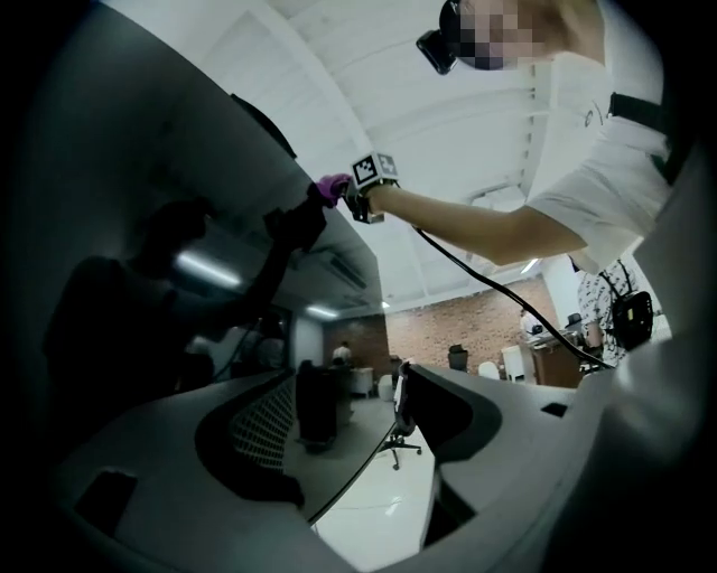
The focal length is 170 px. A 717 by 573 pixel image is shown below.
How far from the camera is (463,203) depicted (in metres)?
1.848

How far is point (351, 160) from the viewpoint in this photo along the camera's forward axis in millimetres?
1341

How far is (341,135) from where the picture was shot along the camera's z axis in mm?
1125

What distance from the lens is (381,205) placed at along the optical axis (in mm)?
341

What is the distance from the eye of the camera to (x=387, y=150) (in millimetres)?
1268

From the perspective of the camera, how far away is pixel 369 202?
1.197ft

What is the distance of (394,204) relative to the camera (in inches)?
12.55

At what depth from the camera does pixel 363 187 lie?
1.098 ft

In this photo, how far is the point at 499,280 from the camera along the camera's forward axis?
3.757 meters
